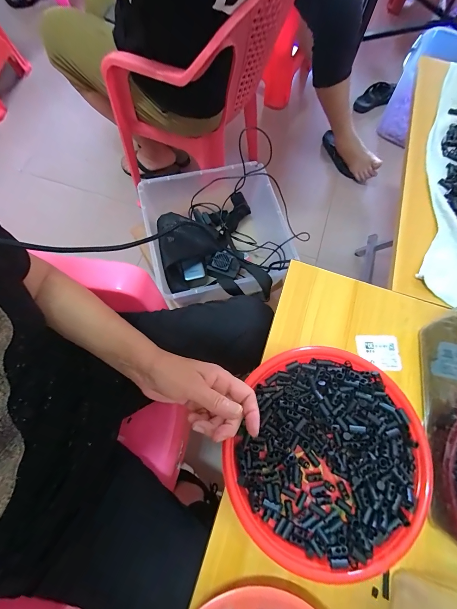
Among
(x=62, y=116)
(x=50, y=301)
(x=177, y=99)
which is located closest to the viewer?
(x=50, y=301)

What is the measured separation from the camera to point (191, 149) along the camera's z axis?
0.77 m

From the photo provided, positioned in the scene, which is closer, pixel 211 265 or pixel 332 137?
pixel 211 265

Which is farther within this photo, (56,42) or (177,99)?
(56,42)

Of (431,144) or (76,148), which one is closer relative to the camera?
(431,144)

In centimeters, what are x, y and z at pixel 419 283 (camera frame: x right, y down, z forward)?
(29.6, -3.2, 43.0)

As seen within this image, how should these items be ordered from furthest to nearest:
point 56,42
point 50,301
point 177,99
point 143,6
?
point 56,42, point 177,99, point 143,6, point 50,301

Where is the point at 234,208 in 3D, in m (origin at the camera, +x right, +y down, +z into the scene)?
(0.015, -0.256, 0.741)

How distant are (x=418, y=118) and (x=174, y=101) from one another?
51.9cm

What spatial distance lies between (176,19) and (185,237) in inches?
15.39

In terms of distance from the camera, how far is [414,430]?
13.45 inches

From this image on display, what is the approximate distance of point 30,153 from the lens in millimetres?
1301

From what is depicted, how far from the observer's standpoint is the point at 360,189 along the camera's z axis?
1099 mm

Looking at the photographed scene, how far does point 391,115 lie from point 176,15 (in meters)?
1.05

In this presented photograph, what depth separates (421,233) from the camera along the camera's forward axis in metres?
0.47

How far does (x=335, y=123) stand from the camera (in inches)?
40.52

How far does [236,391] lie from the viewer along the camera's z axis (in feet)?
1.01

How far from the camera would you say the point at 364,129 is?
1207 mm

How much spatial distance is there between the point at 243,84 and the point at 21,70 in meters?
1.16

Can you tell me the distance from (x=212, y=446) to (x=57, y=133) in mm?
1526

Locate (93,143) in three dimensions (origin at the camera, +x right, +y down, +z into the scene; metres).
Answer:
(-0.648, -0.773, 1.336)

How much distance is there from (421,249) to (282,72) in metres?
1.06

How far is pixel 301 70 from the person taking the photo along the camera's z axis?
3.900ft
